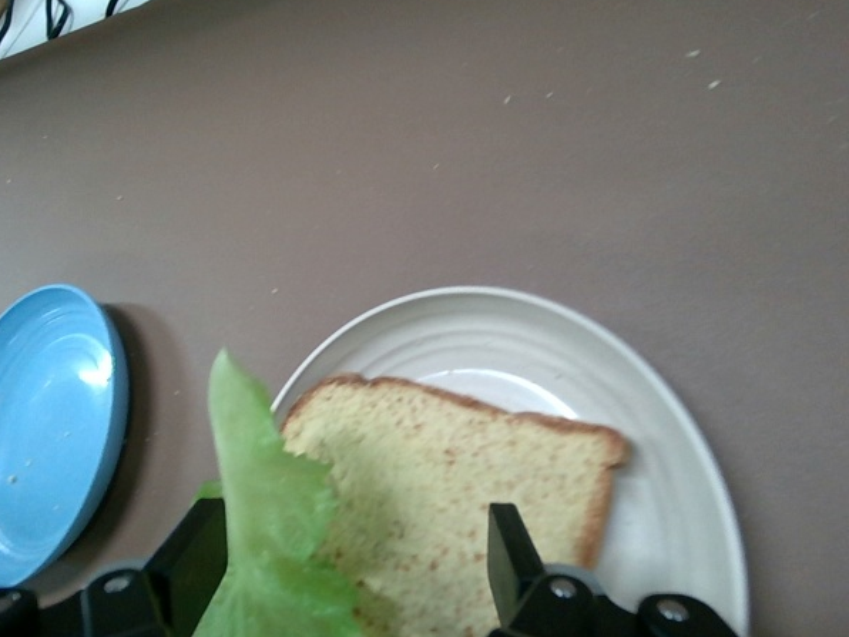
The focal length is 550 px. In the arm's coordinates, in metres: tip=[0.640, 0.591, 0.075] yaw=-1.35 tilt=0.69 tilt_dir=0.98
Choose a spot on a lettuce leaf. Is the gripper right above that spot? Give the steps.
Lettuce leaf: pixel (281, 606)
Spot straight below the gripper: (439, 524)
Error right in the image ≈ -0.029 m
Error up in the image ≈ -0.023 m
Image right, in the arm's axes = (cos(yaw), sin(yaw)) = (cos(-1.35), sin(-1.35)) = (0.219, -0.976)
Image up, in the arm's axes = (-sin(yaw), cos(yaw)) = (0.976, 0.219)
Move = error right × image right + error up × image up = -0.029 × (0.219, -0.976) + (-0.023) × (0.976, 0.219) = (-0.029, 0.023) m
Target = tip + move = (0.640, 0.591) + (-0.029, 0.023) = (0.611, 0.614) m
Length of the move = √((-0.029)² + 0.023²) = 0.037 m
Lined up (within 0.02 m)? 0.037 ≥ 0.02, so no
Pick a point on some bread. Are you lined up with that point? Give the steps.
Bread: pixel (423, 455)
Spot straight below the gripper: (439, 524)
Error right in the image ≈ -0.005 m
Error up in the image ≈ 0.027 m
Image right, in the arm's axes = (cos(yaw), sin(yaw)) = (cos(-1.35), sin(-1.35)) = (0.219, -0.976)
Image up, in the arm's axes = (-sin(yaw), cos(yaw)) = (0.976, 0.219)
Move = error right × image right + error up × image up = -0.005 × (0.219, -0.976) + 0.027 × (0.976, 0.219) = (0.025, 0.011) m
Target = tip + move = (0.640, 0.591) + (0.025, 0.011) = (0.665, 0.602) m
Length of the move = √(0.025² + 0.011²) = 0.027 m
Lined up (within 0.02 m)? 0.027 ≥ 0.02, so no
